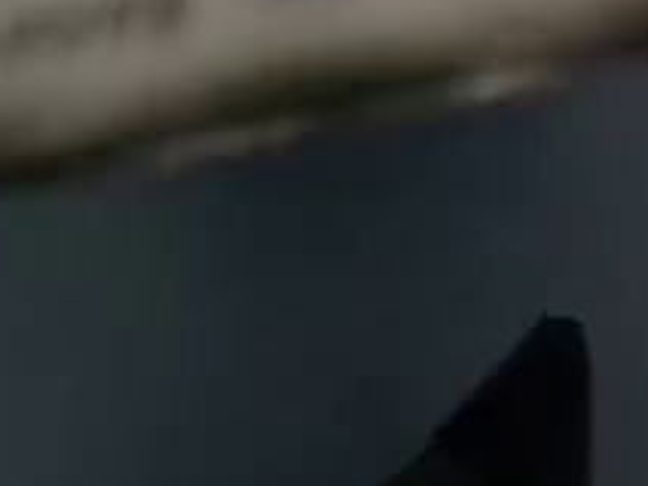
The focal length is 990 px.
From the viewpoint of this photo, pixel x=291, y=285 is 159mm away.
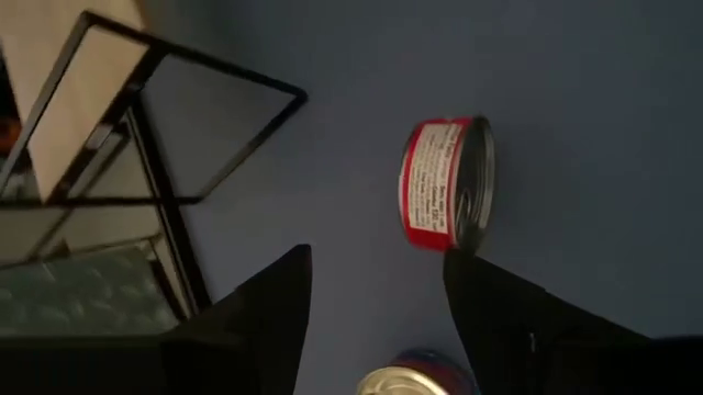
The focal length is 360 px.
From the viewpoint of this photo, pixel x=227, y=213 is 422mm away.
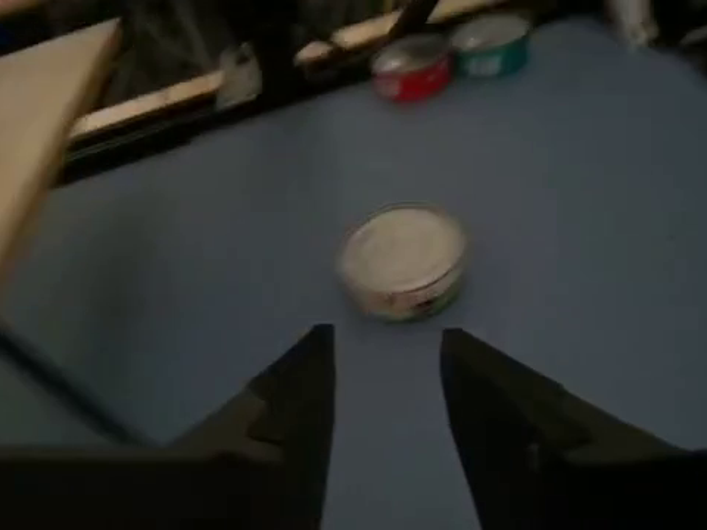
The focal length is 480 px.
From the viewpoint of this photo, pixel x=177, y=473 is 35mm away.
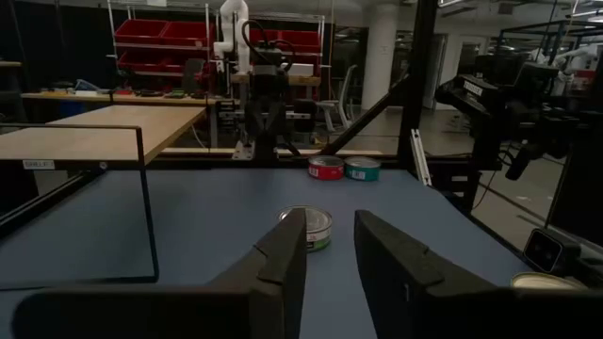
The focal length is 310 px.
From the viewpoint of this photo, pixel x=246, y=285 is 58mm away.
